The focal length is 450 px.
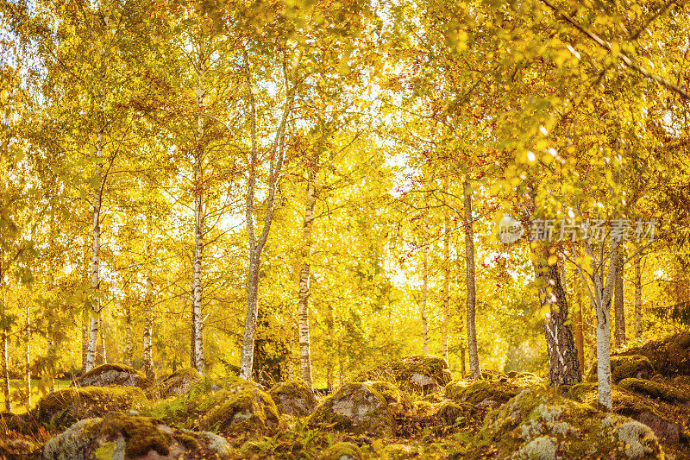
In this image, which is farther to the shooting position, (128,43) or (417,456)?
(128,43)

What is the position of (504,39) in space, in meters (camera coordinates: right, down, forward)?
(1.26, -1.51, 3.53)

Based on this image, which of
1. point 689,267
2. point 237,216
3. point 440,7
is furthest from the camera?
point 237,216

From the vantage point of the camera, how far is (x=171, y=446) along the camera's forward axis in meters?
4.17

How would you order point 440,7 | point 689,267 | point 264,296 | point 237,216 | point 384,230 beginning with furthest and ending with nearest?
point 264,296, point 237,216, point 384,230, point 689,267, point 440,7

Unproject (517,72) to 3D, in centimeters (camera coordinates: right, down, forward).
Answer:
(180, -164, 464)

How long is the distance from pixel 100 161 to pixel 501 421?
5219 mm

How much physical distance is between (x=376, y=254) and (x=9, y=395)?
11.2m

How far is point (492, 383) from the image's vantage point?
27.1ft

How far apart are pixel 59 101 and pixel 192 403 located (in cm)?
1006

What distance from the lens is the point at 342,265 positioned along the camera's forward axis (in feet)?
49.3

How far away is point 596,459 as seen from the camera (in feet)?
13.4

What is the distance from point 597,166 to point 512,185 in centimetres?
220

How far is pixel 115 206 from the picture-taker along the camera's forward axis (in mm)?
16141

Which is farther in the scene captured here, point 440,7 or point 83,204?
point 83,204

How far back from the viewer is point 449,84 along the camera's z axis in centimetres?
948

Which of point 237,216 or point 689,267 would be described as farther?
point 237,216

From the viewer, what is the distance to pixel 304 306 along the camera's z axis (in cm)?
1373

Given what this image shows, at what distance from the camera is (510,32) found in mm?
3824

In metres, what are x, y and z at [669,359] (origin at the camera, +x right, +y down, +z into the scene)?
(6.05, 2.41, 8.30)

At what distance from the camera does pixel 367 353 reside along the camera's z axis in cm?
2298

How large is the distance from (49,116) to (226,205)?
17.9 feet

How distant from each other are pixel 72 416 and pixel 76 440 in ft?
9.05
